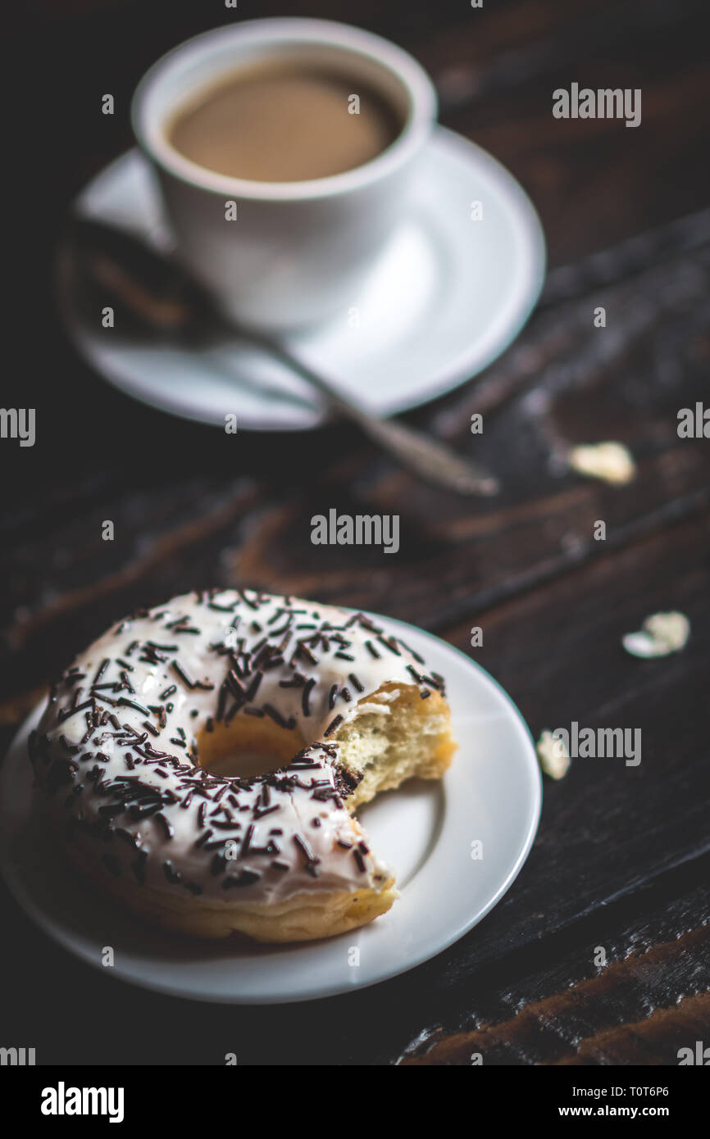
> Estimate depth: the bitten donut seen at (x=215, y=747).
383 millimetres
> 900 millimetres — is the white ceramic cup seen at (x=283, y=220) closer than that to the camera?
yes
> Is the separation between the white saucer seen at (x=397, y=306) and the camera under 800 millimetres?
yes
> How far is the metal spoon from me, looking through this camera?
479 millimetres
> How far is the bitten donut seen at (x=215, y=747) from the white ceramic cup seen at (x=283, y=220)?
145 millimetres
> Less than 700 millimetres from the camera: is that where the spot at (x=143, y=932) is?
yes
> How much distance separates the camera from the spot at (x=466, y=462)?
458 millimetres
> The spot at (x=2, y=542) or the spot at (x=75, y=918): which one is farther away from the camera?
the spot at (x=2, y=542)
